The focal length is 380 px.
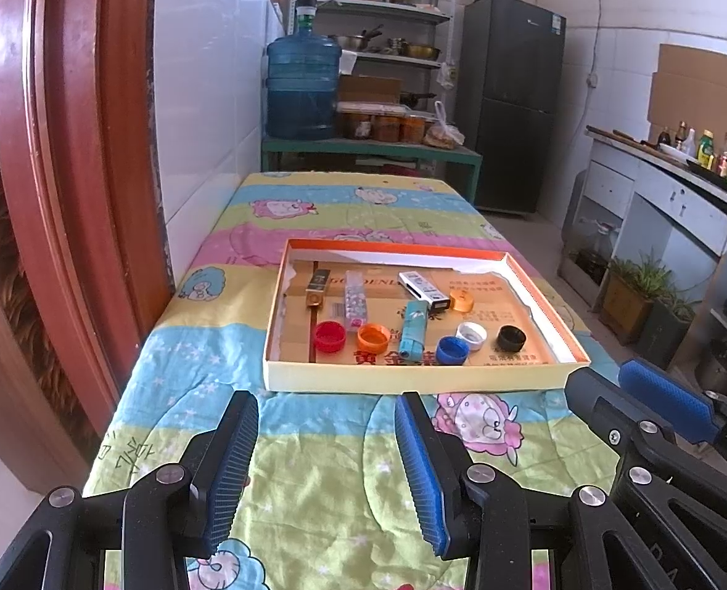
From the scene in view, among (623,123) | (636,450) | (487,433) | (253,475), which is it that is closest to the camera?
(636,450)

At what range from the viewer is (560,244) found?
2130 millimetres

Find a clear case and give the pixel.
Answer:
(353, 295)

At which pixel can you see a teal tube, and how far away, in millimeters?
(413, 333), 357 millimeters

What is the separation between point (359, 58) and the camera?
81.48 inches

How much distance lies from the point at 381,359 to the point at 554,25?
2548 mm

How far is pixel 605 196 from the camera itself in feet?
4.54

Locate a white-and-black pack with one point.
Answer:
(423, 290)

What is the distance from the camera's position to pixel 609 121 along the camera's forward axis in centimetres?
181.0

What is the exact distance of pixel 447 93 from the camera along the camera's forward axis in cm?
227.2

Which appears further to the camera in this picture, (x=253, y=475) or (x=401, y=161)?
(x=401, y=161)

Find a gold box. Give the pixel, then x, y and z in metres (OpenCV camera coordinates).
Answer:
(317, 282), at (-0.049, -0.013, 0.402)

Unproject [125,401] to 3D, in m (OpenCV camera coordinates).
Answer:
(-0.193, 0.087, 0.258)

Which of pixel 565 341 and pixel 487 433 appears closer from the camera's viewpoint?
pixel 487 433

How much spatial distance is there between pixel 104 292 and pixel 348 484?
0.936 feet

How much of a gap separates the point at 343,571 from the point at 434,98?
254.9 centimetres

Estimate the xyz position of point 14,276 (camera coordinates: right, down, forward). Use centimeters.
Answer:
(-39.1, -2.4, 29.4)

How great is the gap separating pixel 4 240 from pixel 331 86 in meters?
1.20

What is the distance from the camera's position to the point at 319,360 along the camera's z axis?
1.087 ft

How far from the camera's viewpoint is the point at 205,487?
0.07m

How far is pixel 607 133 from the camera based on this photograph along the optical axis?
1.27 m
